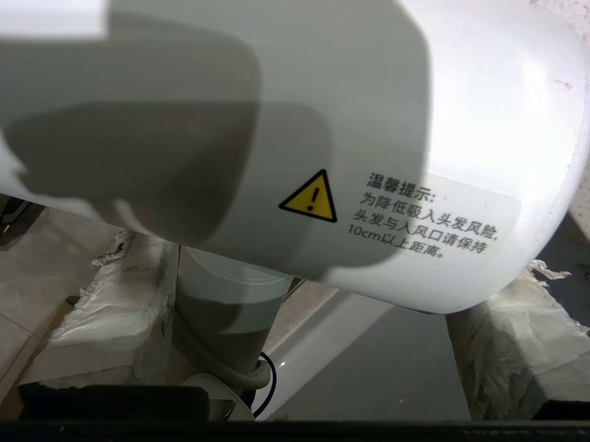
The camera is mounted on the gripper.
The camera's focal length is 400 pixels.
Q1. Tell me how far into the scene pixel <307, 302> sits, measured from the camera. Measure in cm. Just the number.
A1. 55.7

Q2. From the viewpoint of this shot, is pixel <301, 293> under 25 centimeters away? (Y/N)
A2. N

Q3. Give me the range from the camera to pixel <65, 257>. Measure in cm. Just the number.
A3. 104.5

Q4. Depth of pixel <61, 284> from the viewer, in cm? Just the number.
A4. 107.1

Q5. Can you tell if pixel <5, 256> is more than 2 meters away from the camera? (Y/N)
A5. N

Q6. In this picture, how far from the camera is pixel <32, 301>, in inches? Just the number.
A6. 42.1

